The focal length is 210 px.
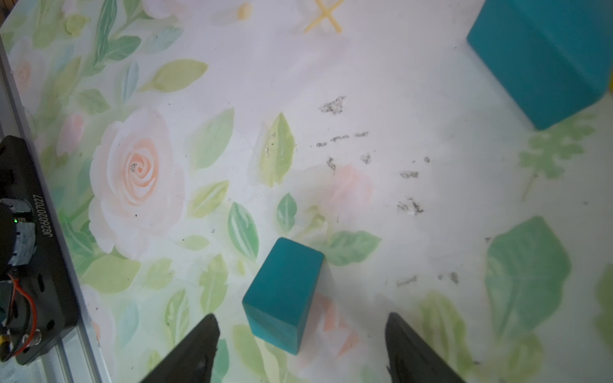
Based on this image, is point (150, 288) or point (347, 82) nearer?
point (347, 82)

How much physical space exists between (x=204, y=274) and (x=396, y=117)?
0.493 feet

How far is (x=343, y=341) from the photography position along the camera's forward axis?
0.12 metres

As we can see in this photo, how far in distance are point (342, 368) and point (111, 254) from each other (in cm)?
19.0

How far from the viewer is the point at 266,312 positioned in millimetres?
102

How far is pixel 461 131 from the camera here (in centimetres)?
10.8

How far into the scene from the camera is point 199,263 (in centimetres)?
14.7

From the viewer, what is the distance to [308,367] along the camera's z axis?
0.395ft

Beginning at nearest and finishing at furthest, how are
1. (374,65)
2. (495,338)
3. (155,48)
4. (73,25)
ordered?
(495,338) < (374,65) < (155,48) < (73,25)

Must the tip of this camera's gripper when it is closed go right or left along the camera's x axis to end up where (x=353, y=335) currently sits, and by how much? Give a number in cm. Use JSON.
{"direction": "right", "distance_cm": 2.8}

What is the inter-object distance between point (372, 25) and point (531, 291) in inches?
5.92

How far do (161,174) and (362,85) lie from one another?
0.15 metres

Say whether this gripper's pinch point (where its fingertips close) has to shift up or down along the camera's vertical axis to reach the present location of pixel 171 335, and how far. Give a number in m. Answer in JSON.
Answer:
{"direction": "down", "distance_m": 0.037}

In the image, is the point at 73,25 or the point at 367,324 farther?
the point at 73,25

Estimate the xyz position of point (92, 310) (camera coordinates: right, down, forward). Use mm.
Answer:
(-172, 84, 176)

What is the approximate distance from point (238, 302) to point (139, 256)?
91mm

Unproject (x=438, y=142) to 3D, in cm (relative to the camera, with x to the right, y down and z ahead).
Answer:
(7.1, -2.8, 11.1)

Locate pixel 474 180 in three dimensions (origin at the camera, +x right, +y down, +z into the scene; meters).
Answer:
(0.085, -0.009, 0.105)

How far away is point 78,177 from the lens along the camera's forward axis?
0.19 m

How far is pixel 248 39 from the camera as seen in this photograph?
0.15 meters

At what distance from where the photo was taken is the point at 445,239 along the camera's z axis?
106 millimetres

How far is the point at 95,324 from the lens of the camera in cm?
17.3

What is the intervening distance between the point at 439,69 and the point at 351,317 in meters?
0.13

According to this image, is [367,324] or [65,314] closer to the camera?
[367,324]

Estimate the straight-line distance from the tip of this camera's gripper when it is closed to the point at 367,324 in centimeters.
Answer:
4.0

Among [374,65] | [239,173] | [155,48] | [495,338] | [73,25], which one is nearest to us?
[495,338]

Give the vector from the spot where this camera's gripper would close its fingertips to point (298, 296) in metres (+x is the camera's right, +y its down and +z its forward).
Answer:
(-0.002, -0.006, 0.012)
